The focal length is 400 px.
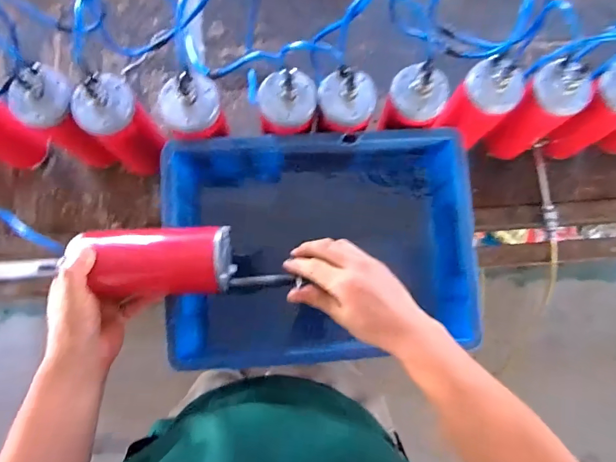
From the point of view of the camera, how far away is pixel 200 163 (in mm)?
561

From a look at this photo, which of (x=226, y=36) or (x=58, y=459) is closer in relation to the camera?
(x=58, y=459)

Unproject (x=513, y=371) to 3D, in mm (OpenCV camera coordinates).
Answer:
(817, 561, 1551)

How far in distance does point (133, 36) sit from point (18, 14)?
6.45 inches

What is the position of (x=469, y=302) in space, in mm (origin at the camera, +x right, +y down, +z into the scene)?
(210, 94, 515)

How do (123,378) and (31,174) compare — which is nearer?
(31,174)

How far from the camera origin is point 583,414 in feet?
4.673

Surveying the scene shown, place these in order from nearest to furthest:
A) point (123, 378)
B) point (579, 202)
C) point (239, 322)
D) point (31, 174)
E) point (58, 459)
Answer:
point (58, 459)
point (239, 322)
point (31, 174)
point (579, 202)
point (123, 378)

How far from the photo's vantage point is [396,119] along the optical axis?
56.8 centimetres

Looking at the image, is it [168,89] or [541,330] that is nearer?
[168,89]

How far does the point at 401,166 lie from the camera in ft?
1.933

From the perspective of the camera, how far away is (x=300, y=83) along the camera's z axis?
532 millimetres

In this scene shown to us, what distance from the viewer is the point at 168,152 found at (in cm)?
53.6

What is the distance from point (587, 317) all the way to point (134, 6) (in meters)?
1.631

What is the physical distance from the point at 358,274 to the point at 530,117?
1.216 ft

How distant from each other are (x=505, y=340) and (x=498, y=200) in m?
1.090

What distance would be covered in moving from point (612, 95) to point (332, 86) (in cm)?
38.4

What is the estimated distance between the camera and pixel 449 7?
75.2 centimetres

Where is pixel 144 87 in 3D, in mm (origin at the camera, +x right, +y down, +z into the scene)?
(-275, -239, 703)

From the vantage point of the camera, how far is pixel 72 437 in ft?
1.289

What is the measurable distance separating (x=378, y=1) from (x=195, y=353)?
1.918 ft

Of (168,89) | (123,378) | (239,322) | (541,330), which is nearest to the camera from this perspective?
(168,89)

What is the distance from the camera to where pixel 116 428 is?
3.305 ft
